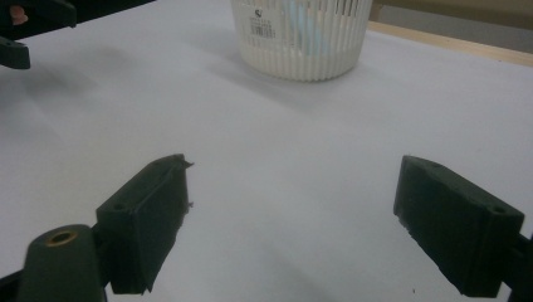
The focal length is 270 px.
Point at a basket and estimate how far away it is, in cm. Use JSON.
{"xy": [302, 34], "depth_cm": 25.7}
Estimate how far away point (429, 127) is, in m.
0.237
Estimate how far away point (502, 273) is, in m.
0.066
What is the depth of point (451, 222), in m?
0.073
